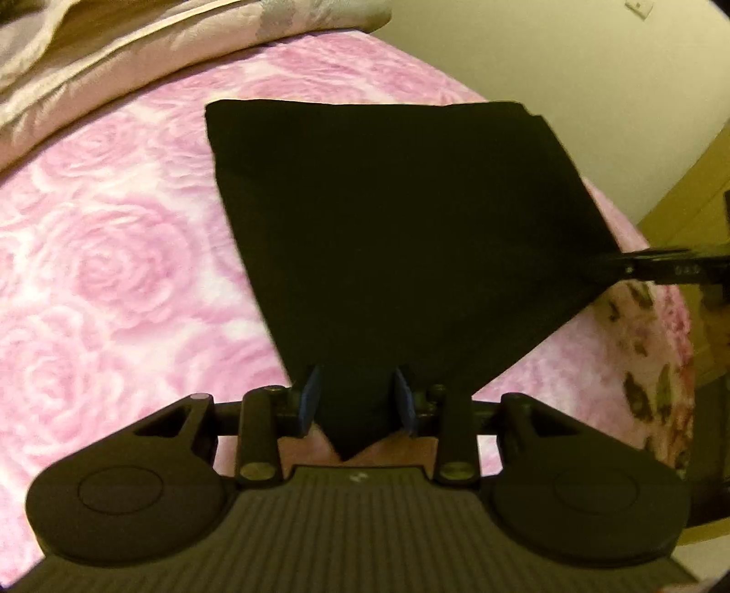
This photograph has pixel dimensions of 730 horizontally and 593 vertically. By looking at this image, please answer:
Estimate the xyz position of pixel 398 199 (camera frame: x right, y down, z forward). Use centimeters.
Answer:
(2.4, -7.6, 23.9)

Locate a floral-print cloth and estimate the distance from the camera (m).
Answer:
(648,356), 0.280 m

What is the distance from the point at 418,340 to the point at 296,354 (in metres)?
0.073

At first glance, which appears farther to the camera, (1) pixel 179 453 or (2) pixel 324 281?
(2) pixel 324 281

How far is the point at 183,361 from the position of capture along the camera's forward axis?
17.6 centimetres

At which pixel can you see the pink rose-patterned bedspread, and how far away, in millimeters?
(114, 274), 187 millimeters

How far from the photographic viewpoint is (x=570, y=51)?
79.3cm

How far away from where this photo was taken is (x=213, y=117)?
0.767 feet

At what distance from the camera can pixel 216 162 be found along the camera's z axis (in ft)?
0.731

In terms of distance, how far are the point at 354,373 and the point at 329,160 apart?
6.01 inches

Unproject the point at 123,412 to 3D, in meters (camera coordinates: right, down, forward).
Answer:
(-0.134, 0.059, 0.152)

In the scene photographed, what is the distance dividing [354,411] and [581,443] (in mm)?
123

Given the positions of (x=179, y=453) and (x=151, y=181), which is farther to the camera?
(x=151, y=181)

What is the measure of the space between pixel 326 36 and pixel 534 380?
55.3 centimetres

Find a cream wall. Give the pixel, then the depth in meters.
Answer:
(593, 91), 0.842 meters

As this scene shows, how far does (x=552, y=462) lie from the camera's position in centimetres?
6.3

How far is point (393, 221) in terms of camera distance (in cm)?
23.3

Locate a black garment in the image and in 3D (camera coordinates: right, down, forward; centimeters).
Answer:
(402,219), at (2.6, -6.0, 23.5)

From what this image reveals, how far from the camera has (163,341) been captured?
0.178 metres

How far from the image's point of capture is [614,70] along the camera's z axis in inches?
28.99

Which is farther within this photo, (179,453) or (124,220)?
(124,220)
